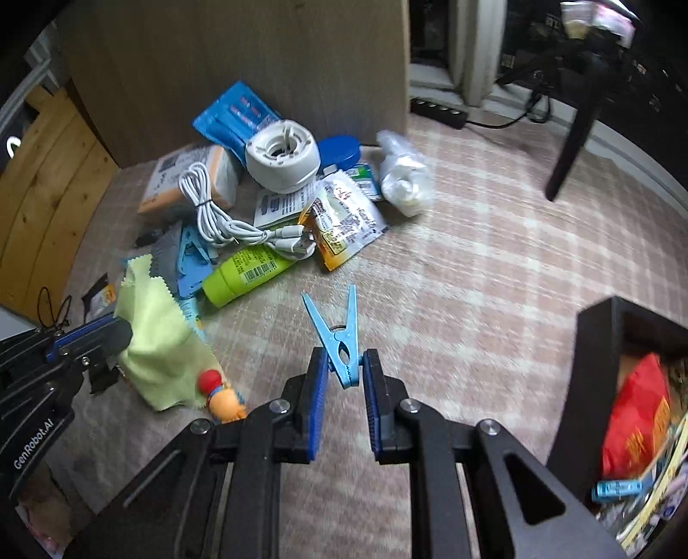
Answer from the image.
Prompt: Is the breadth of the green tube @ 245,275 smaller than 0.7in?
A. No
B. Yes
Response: A. No

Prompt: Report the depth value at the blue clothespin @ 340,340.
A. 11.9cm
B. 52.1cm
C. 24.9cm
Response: A. 11.9cm

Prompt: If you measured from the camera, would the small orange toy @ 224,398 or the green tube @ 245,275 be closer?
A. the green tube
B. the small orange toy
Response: B. the small orange toy

